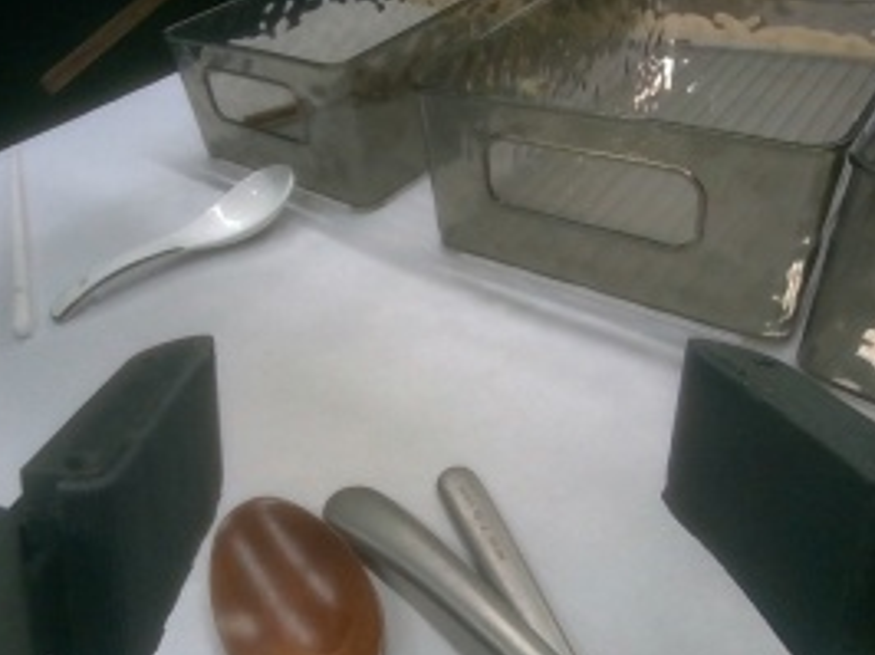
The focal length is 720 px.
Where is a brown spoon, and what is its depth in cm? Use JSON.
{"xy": [297, 607], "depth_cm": 18.2}
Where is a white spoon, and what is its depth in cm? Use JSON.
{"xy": [248, 209], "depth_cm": 36.2}
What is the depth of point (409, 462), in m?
0.238
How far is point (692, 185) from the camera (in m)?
0.241
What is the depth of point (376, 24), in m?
0.514
